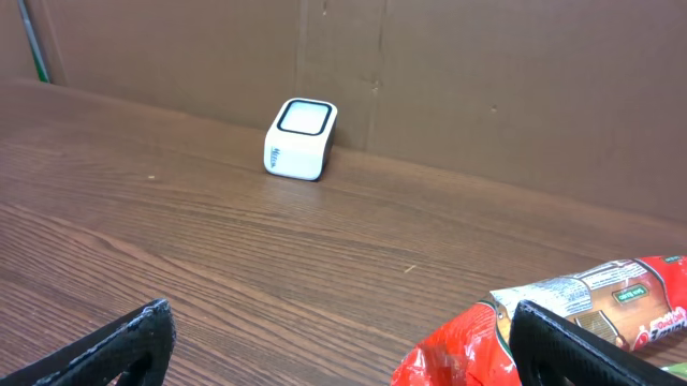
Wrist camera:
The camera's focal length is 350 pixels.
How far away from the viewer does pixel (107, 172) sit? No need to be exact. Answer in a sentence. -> The distance between the lens and pixel (107, 172) is 49 centimetres.
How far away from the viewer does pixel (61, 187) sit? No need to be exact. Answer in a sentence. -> The distance between the lens and pixel (61, 187) is 44 centimetres.
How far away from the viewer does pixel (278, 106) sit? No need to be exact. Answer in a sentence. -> The distance between the lens and pixel (278, 106) is 67 centimetres.
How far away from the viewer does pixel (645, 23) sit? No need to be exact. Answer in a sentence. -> The distance between the lens and pixel (645, 23) is 44 centimetres.
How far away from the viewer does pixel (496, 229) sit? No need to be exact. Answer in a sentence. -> The distance between the lens and pixel (496, 229) is 46 centimetres.
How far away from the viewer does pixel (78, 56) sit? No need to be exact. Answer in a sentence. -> The distance between the lens and pixel (78, 56) is 80 centimetres.
